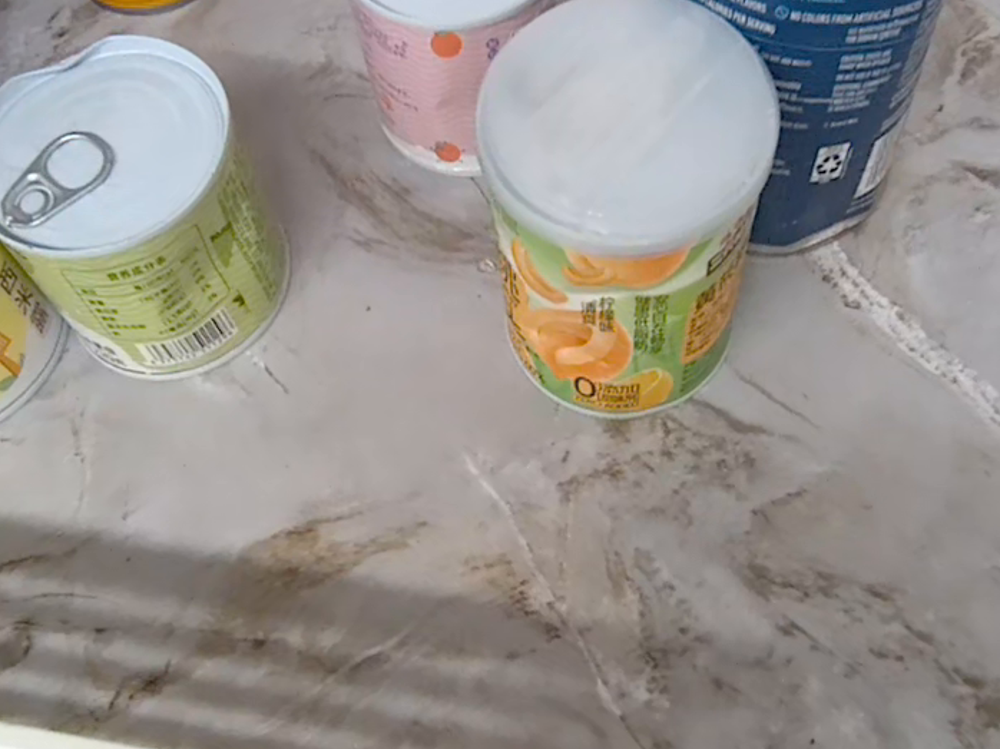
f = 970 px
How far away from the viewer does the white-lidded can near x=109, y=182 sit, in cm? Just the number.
26.9

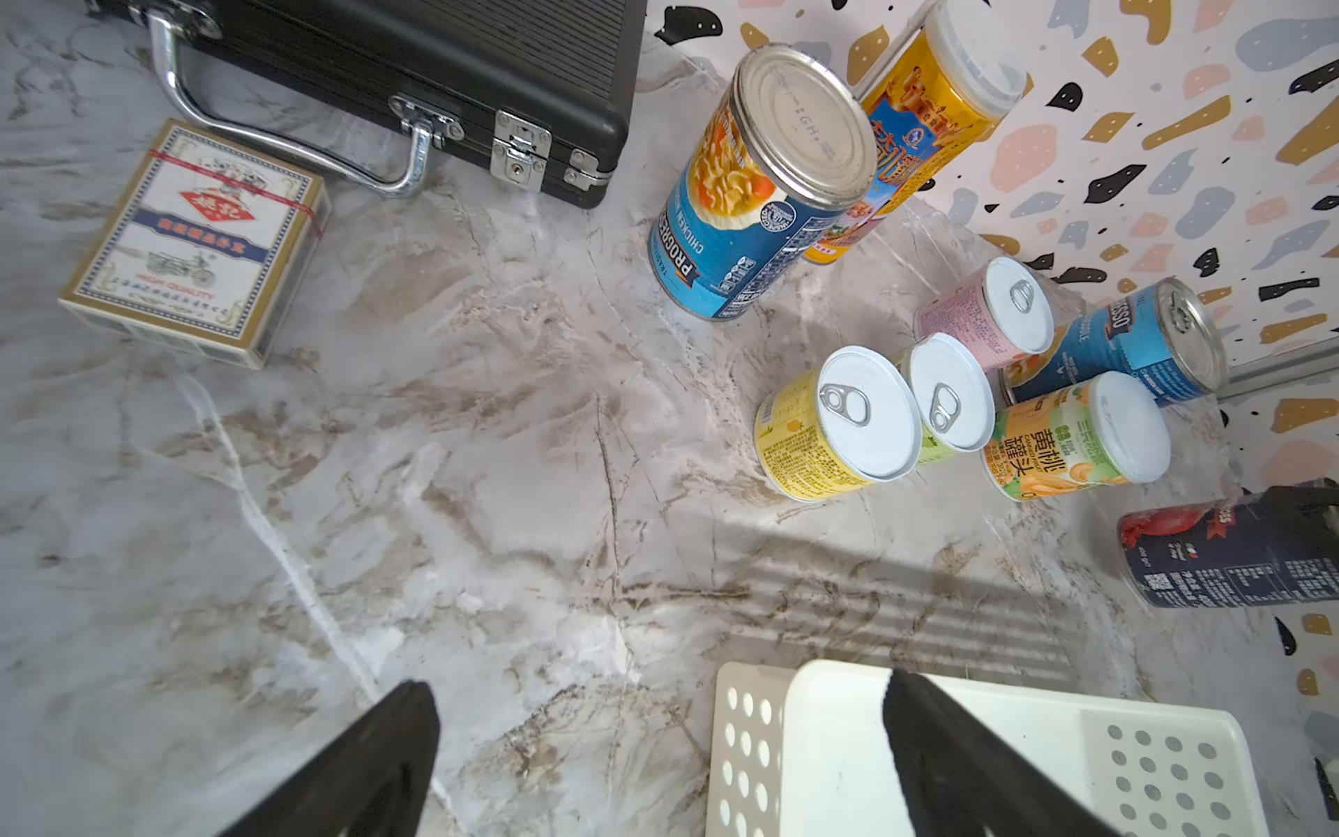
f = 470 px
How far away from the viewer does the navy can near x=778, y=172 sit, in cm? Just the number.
21.3

